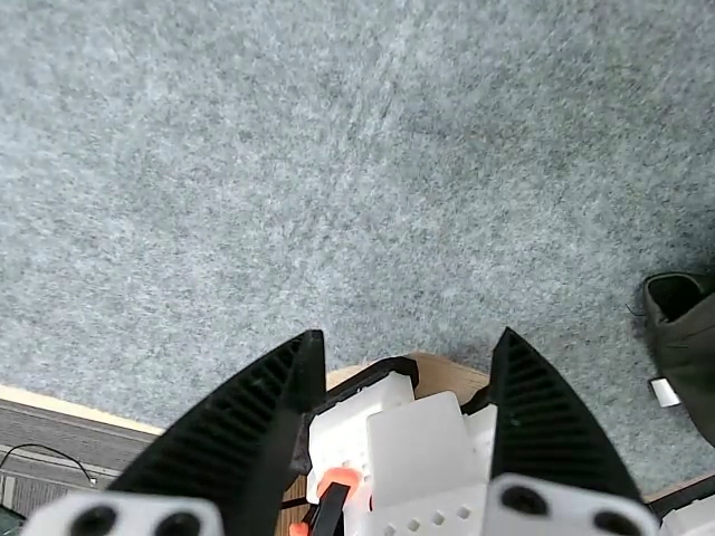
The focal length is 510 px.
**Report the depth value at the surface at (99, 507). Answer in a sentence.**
It's 7 centimetres away.

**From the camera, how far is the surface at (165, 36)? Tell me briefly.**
Around 17 centimetres.

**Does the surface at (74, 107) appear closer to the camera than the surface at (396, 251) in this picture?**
yes

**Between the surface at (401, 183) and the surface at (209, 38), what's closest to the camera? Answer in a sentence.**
That would be the surface at (209, 38).

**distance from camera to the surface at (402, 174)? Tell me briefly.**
Around 19 centimetres.

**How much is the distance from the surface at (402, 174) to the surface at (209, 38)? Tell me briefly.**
Roughly 8 centimetres.

